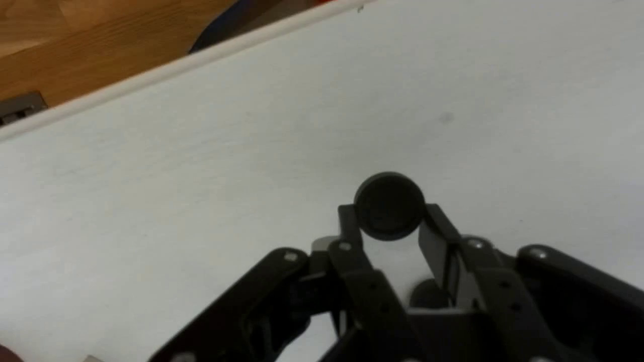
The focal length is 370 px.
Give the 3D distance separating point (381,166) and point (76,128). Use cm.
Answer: 15.6
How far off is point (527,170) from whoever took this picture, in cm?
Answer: 20.5
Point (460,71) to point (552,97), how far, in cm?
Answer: 5.2
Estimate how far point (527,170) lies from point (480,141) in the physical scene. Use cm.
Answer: 3.4
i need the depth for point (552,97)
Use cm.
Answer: 19.1
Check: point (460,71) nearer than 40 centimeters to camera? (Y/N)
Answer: Y
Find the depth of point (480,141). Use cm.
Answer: 19.7
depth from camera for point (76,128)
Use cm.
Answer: 18.4
